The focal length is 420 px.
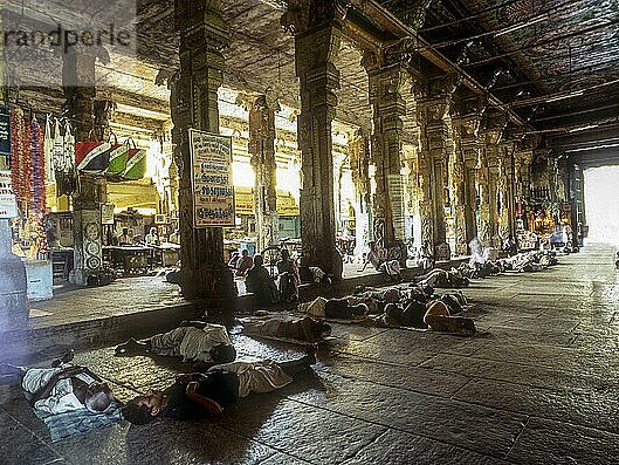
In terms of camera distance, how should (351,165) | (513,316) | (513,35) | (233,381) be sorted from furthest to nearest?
(351,165) → (513,35) → (513,316) → (233,381)

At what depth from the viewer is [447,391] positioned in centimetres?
338

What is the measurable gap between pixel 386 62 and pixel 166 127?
1260 centimetres

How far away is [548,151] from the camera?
23709 mm

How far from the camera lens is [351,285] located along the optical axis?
9.64 metres

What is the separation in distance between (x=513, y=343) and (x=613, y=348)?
3.13 ft

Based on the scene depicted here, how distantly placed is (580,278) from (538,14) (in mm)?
6904

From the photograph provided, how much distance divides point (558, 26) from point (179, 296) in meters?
13.4

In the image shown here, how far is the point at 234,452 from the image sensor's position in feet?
8.29

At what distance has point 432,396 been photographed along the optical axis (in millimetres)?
3289

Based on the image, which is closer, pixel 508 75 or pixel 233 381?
pixel 233 381

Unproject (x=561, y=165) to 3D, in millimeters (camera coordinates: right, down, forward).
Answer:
(15351, -4070, 25732)

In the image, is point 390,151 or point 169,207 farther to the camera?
point 169,207

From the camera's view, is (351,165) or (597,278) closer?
(597,278)

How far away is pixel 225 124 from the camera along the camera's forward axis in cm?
2011

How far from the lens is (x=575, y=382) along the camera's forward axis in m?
3.48

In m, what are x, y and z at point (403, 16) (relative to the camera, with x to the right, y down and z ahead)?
(2.40, -5.51, 10.82)

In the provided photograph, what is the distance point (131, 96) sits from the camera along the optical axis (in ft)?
54.8

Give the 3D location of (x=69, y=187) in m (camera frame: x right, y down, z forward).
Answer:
(-6.04, -1.12, 10.67)

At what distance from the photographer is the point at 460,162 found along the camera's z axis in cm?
1685

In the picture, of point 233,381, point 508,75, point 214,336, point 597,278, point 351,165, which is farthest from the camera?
point 351,165

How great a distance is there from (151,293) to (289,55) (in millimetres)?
9373

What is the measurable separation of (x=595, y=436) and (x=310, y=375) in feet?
7.22
